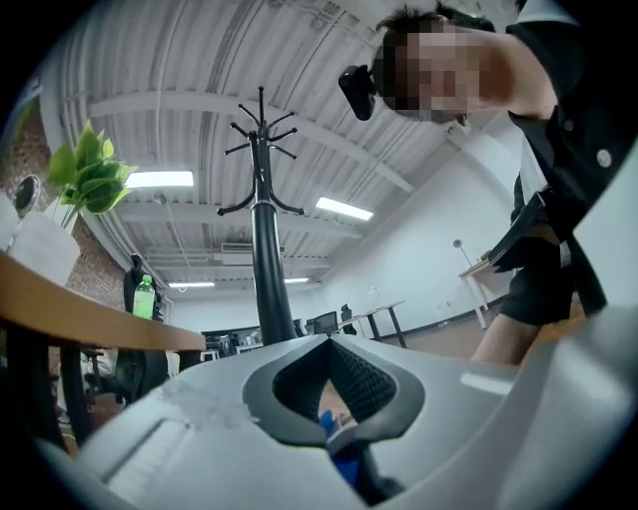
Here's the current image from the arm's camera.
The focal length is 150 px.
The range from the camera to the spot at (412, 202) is 2.80 m.
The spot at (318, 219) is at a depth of 3.19 m.
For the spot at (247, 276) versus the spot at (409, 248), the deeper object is the spot at (247, 276).
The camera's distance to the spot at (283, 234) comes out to 3.26 m.
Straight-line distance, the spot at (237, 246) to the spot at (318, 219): 1.86 m.
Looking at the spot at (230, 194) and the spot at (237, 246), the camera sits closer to the spot at (230, 194).
